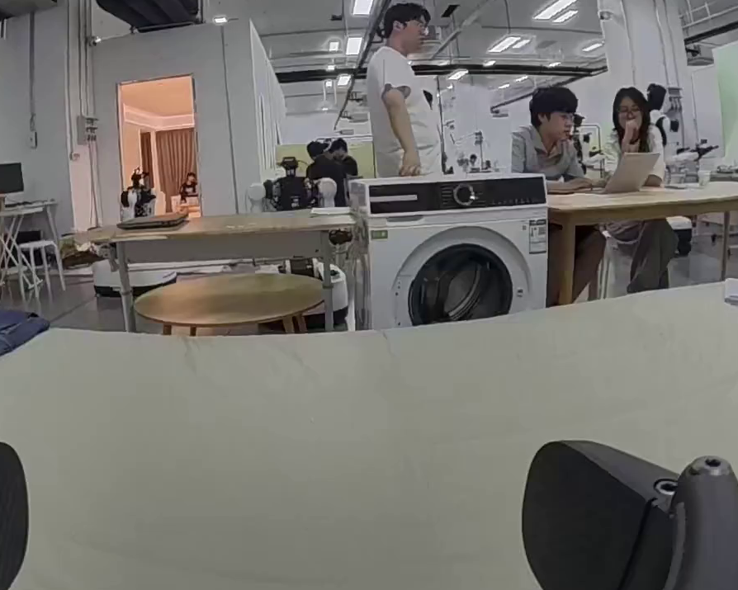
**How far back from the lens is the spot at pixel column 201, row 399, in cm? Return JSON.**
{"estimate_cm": 62.3}

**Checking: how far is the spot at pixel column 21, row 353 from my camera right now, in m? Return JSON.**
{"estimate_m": 0.716}

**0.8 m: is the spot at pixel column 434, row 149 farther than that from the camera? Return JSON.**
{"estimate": true}

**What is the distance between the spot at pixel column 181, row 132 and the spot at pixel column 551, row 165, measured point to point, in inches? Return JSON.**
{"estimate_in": 210.9}

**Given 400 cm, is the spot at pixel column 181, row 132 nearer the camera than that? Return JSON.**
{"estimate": false}

